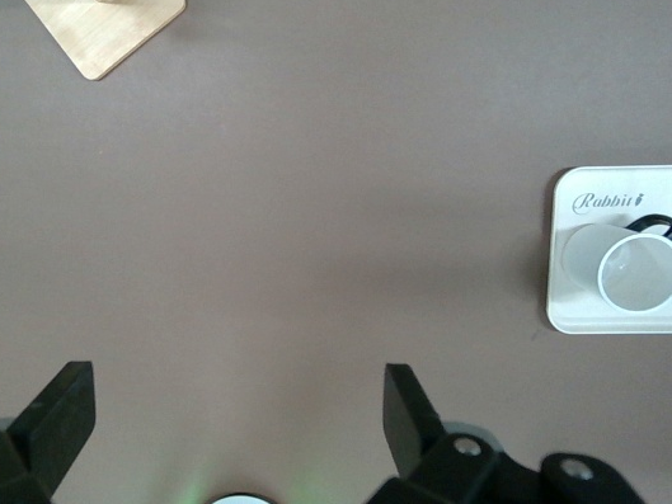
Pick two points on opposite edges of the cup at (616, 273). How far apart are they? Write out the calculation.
Real size ≈ 9.8 cm
Opposite edges: (616, 226), (616, 307)
Size in the image = 307 - 226 = 81 px
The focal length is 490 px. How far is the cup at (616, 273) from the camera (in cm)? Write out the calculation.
Distance from the camera = focal length · real size / size in the image = 490 · 9.8 / 81 = 59.3 cm
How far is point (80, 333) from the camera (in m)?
0.68
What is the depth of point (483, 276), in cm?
64.7
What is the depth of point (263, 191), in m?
0.64
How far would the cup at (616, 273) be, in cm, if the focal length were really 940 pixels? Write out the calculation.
Distance from the camera = focal length · real size / size in the image = 940 · 9.8 / 81 = 113.7 cm
